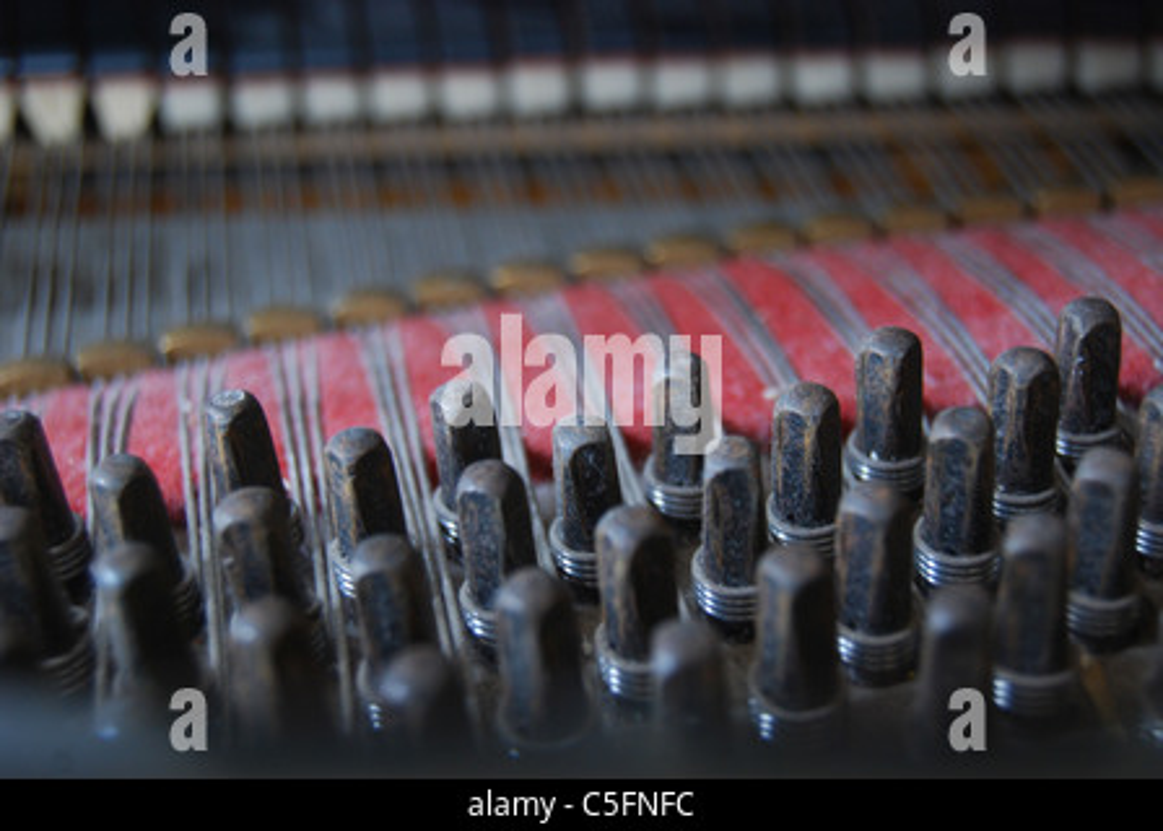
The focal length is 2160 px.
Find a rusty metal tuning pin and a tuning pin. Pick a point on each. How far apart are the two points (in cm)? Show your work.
Rusty metal tuning pin: at (1104, 549), depth: about 21.1 cm
Tuning pin: at (798, 653), depth: about 20.1 cm
Offset across the image: about 3.2 cm
Depth offset = 21.1 - 20.1 = 1.0 cm
Distance = sqrt(offset across the image^2 + depth offset^2) = sqrt(3.2^2 + 1.0^2) = 3.4 cm
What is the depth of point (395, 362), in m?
0.273
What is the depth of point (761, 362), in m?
0.267
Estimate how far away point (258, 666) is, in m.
0.195
